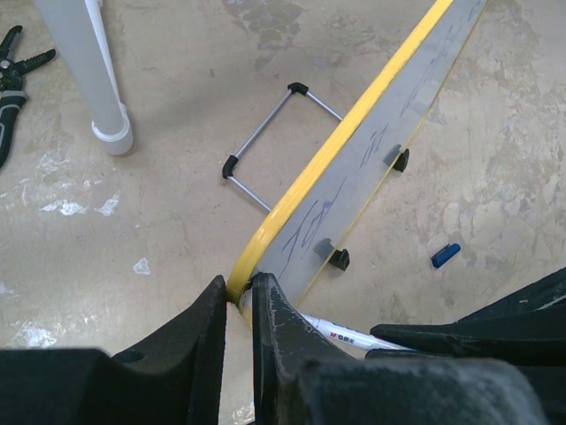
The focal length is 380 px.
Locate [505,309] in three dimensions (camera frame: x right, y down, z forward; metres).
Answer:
(0.276, 0.121, 0.480)

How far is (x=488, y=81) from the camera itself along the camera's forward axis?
560mm

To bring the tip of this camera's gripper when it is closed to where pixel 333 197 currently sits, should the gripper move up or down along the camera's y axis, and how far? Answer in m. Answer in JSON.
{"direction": "up", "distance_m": 0.034}

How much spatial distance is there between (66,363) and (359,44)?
546 mm

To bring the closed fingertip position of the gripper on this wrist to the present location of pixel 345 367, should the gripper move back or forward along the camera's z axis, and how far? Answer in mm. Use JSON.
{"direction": "back", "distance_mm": 114}

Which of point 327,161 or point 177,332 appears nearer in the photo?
point 177,332

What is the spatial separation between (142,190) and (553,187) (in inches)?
21.67

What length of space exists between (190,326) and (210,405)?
0.020 m

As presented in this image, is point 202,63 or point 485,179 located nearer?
point 202,63

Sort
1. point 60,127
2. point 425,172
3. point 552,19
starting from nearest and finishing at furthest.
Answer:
point 60,127 → point 425,172 → point 552,19

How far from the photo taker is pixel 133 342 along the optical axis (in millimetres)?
354

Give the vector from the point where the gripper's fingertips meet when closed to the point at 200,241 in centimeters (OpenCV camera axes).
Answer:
(-7.2, 0.4, 24.5)

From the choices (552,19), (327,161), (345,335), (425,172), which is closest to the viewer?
(327,161)

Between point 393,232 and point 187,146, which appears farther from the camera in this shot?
point 393,232

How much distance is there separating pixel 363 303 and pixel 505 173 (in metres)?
0.281

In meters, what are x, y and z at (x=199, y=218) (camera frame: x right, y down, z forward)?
(-0.089, 0.006, 0.398)

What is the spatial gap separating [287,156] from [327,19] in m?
0.207

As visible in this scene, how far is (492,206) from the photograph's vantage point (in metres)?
0.510

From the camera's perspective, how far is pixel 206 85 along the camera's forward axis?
43.4cm

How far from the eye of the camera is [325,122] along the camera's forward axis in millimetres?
467

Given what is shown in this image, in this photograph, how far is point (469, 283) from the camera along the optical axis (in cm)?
47.4

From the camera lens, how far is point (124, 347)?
35.1 centimetres

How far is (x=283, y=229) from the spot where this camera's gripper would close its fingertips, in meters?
0.024

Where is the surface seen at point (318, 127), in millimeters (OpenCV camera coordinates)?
(43, -103, 463)

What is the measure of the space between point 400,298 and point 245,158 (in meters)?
0.239

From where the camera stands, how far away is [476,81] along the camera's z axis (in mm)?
552

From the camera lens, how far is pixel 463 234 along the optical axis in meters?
0.488
